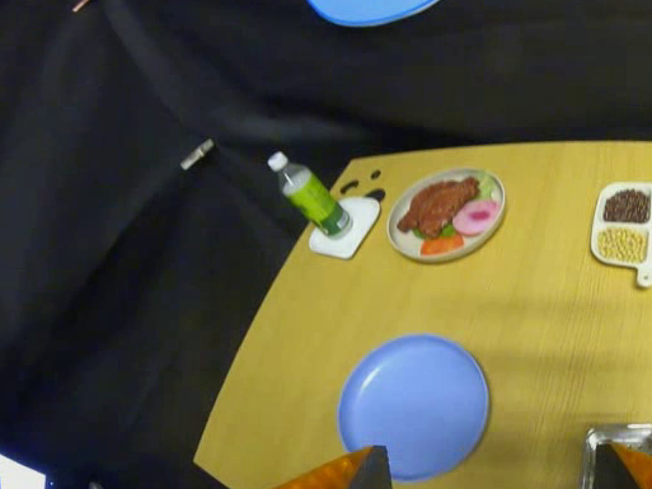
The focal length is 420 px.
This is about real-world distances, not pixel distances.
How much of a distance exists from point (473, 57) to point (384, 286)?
0.448 metres

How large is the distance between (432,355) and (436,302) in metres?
0.094

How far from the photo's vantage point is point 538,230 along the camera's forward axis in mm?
530

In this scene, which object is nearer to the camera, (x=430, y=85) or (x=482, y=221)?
(x=482, y=221)

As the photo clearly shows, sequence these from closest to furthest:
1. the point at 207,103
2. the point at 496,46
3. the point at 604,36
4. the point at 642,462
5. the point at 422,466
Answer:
the point at 642,462 → the point at 422,466 → the point at 604,36 → the point at 496,46 → the point at 207,103

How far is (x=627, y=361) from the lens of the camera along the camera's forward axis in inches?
12.88

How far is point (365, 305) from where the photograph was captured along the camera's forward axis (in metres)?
0.623

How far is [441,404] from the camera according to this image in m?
0.428

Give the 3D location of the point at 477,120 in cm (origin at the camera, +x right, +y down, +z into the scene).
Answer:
(25.7, -27.0, 70.5)

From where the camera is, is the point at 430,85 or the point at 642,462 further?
the point at 430,85

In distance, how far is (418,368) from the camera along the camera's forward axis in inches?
18.84

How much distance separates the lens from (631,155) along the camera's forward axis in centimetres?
52.2

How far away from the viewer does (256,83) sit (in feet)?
2.889

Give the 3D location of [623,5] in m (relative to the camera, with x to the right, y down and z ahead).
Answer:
(0.340, -0.403, 0.373)

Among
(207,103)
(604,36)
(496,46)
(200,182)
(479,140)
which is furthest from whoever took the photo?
(200,182)

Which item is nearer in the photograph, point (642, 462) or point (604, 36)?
point (642, 462)

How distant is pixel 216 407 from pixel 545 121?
2.662 feet

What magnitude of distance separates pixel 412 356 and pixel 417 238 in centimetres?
23.2

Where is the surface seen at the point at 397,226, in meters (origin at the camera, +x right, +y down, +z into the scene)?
(0.116, -0.034, 0.684)

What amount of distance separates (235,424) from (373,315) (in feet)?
1.028

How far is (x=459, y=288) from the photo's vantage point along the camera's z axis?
53.9 centimetres

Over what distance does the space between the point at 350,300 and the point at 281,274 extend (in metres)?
0.215

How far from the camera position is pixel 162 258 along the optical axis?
104.2cm
